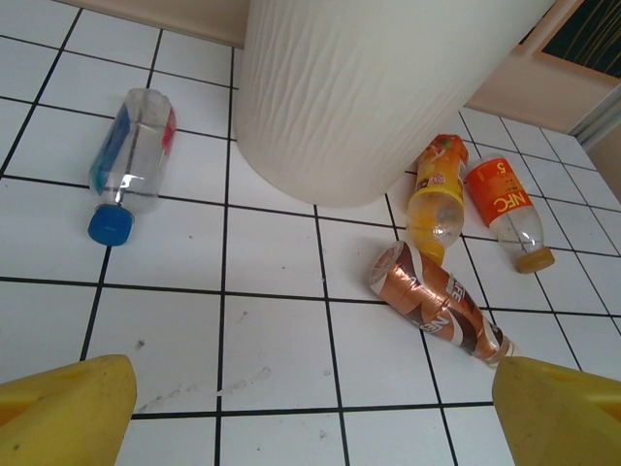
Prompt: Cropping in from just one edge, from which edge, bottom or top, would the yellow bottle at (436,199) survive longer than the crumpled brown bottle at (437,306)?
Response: Bottom.

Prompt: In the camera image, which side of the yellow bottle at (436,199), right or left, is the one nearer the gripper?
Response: Left.

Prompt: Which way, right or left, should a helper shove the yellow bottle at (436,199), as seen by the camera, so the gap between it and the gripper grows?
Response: Right.

